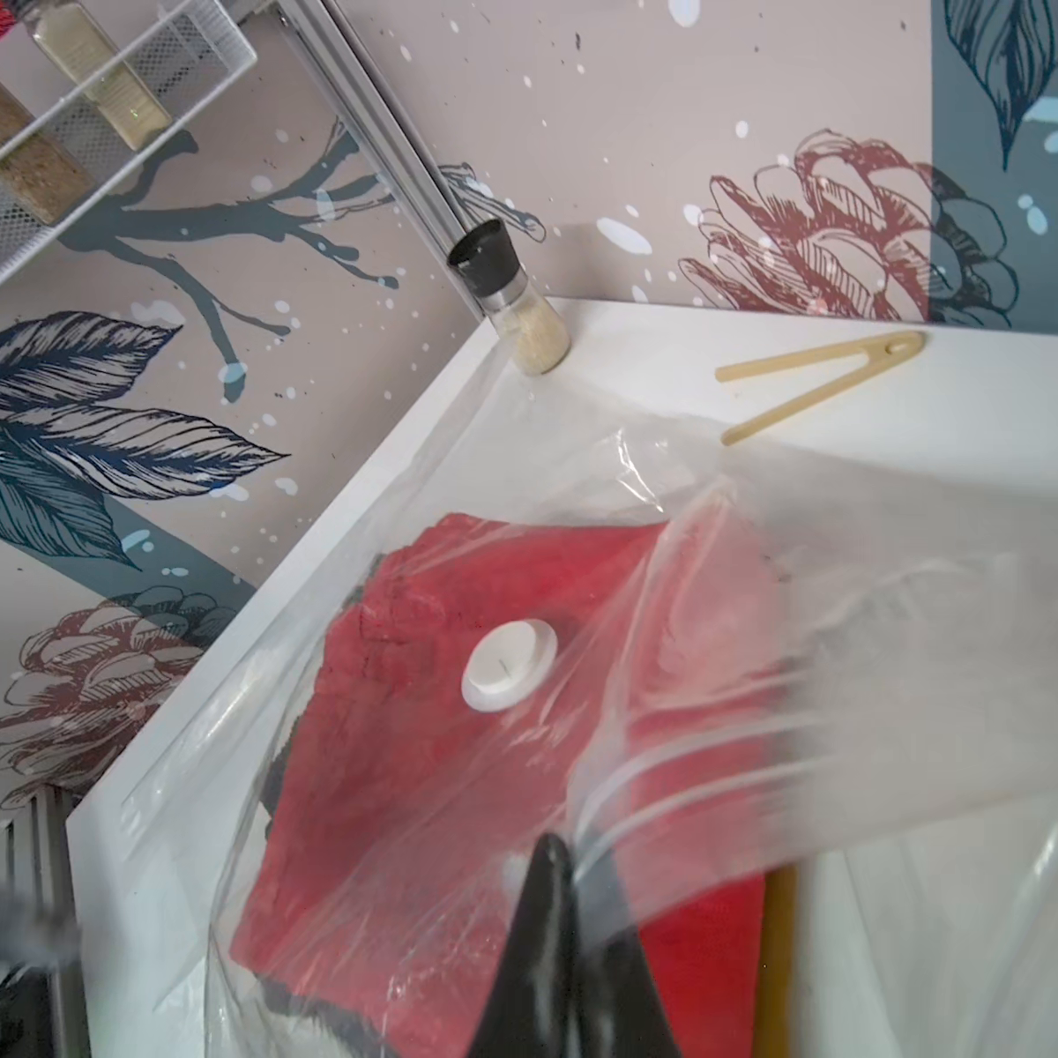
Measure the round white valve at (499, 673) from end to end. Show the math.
Actual size ≈ 5.8 cm
Edge pixels: (469, 704), (548, 625)
Size in the image = sqrt((548 - 469)^2 + (704 - 625)^2) = 112 px
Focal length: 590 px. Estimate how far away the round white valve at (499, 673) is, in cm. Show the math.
Depth = focal length * actual size / size in the image = 590 * 5.8 / 112 = 30.6 cm
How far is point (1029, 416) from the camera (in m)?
0.339
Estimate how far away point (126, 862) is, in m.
0.504
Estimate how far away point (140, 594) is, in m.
0.653
